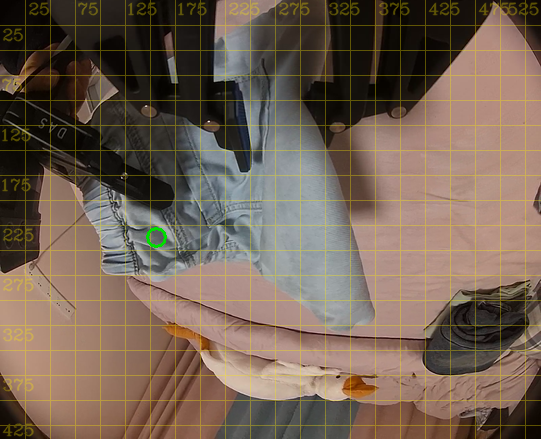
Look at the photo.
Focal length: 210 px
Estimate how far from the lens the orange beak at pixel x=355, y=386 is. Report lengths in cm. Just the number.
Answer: 45.8
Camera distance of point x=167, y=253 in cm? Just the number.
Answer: 14.0
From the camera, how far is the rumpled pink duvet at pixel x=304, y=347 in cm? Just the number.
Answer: 45.0
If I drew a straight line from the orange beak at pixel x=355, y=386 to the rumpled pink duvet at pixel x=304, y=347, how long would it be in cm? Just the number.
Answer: 28.4
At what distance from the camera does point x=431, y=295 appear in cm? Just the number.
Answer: 25.3
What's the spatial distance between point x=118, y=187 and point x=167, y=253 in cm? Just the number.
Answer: 6.2
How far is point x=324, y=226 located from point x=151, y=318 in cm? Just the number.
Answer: 157.2
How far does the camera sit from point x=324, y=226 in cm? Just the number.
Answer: 8.4
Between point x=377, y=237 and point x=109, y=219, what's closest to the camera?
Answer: point x=109, y=219
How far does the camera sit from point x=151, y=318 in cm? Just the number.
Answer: 118.0
